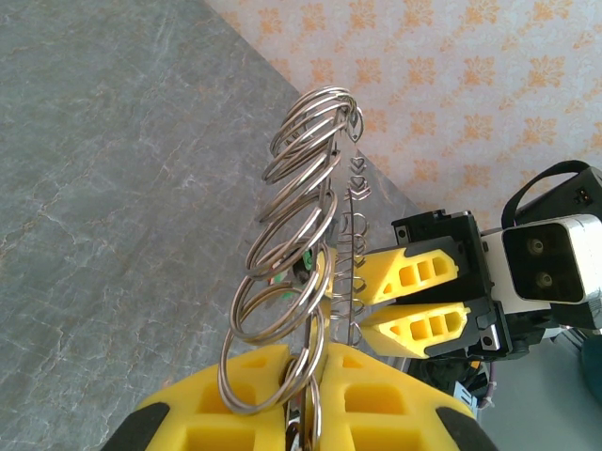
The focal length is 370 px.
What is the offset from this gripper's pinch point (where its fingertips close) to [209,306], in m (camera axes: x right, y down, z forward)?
(-0.089, 0.047, 0.280)

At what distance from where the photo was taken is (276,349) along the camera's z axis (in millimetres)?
87

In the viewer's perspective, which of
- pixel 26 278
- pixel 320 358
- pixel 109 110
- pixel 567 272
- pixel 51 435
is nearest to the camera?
pixel 320 358

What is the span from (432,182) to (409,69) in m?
0.221

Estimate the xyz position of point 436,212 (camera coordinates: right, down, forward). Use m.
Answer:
(0.097, -0.009, 0.254)

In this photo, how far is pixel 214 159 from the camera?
488 millimetres

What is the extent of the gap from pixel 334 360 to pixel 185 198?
0.380 m

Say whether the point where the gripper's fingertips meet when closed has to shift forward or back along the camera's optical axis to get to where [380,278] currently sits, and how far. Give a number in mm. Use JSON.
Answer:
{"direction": "forward", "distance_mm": 112}

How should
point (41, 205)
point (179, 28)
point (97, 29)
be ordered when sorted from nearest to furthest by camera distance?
point (41, 205), point (97, 29), point (179, 28)

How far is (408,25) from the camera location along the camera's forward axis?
24.41 inches

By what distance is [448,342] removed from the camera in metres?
0.211

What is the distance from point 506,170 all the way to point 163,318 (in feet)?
2.062

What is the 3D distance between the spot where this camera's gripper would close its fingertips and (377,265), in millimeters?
130

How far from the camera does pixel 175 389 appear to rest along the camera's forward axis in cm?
7.0

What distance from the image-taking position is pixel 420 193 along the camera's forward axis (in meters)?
0.761

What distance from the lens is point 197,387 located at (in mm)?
70

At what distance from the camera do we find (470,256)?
0.764 ft

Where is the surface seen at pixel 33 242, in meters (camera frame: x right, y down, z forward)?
(-0.228, 0.014, 0.317)

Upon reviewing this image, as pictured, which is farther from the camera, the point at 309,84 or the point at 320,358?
the point at 309,84

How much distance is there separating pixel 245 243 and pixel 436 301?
0.252m

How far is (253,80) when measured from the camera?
2.097 ft

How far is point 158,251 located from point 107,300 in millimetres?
70

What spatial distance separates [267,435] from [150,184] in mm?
399

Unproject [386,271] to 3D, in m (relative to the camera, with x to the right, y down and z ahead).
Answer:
(0.050, 0.025, 0.207)

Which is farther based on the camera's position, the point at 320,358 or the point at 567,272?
the point at 567,272

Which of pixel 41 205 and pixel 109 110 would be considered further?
pixel 109 110

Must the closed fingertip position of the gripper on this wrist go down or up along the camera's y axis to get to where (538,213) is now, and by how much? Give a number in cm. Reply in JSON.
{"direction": "up", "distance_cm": 4.4}
